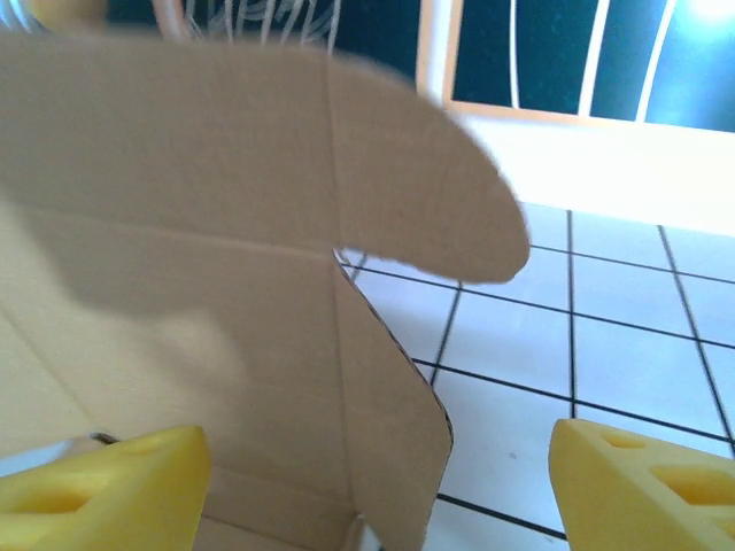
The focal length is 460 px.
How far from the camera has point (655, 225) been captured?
0.520 metres

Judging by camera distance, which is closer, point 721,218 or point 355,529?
point 355,529

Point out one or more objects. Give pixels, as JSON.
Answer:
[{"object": "side wall", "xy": [385, 425]}]

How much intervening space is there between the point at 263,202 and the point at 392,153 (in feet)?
0.113

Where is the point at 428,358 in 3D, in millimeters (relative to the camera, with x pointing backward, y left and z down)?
(-355, -48, 61)

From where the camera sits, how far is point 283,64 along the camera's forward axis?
8.3 centimetres

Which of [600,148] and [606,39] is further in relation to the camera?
[600,148]

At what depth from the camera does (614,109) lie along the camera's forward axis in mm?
472

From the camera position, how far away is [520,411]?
0.317 meters

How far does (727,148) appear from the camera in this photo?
0.458m

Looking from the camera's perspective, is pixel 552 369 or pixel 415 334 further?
pixel 415 334

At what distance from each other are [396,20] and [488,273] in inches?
19.13

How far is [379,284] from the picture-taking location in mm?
431

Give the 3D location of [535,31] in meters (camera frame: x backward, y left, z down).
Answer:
(-0.455, -0.171, -0.252)

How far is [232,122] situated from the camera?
94 millimetres

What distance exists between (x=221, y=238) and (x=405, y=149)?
56mm

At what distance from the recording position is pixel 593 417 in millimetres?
312

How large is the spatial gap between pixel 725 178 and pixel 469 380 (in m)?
0.377
